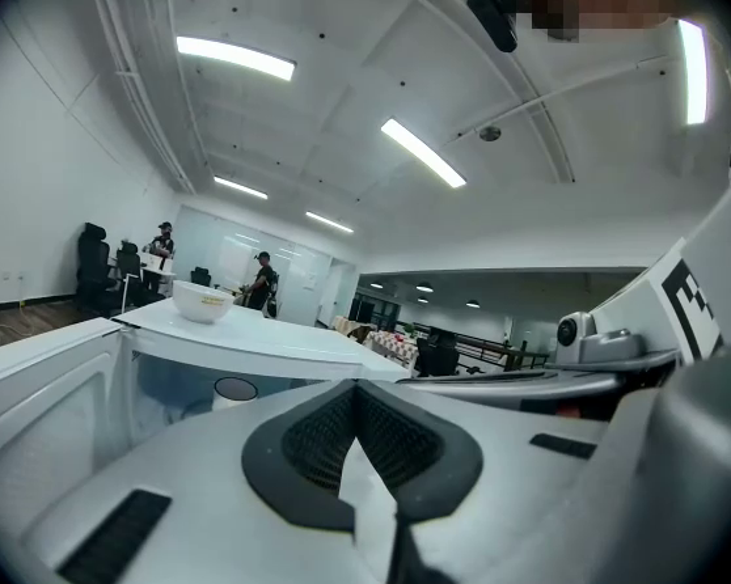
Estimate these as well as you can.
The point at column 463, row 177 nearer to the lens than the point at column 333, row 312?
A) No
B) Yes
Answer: B)
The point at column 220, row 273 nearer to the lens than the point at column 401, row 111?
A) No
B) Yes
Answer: A)
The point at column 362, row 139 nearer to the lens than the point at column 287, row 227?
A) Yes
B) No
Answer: A)
